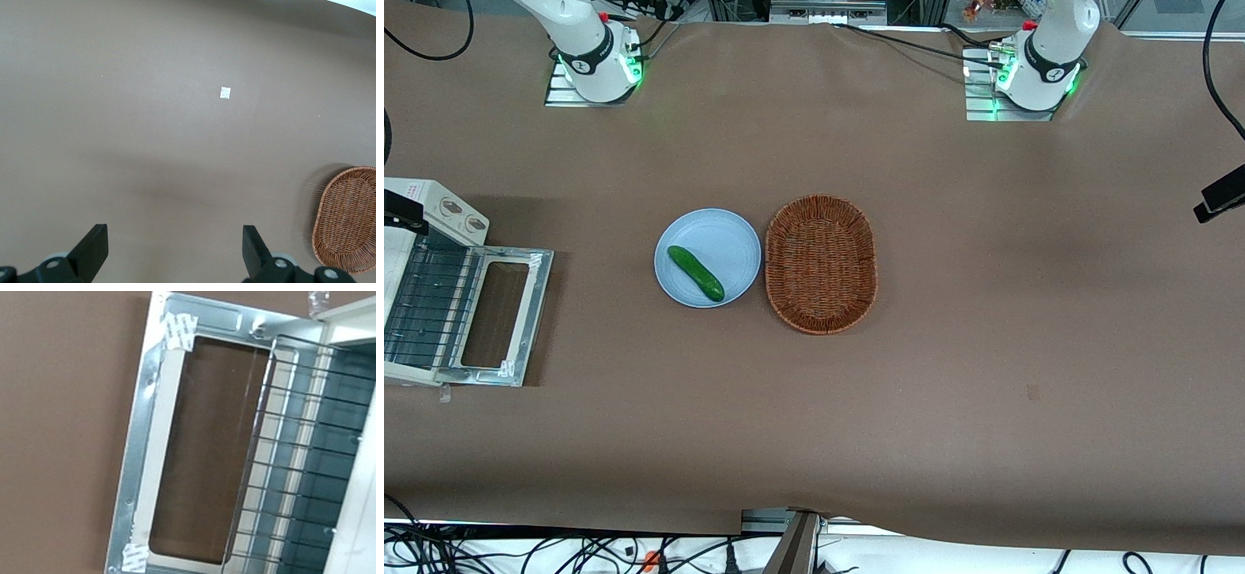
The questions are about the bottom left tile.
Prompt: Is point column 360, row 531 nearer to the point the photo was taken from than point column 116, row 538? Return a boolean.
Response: true

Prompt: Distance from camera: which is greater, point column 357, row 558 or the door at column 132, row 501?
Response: door at column 132, row 501

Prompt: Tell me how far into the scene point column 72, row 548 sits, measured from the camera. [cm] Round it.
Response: 53

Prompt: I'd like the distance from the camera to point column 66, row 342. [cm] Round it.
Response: 51

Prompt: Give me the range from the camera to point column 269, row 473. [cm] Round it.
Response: 51

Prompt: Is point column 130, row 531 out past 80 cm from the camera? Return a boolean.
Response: false

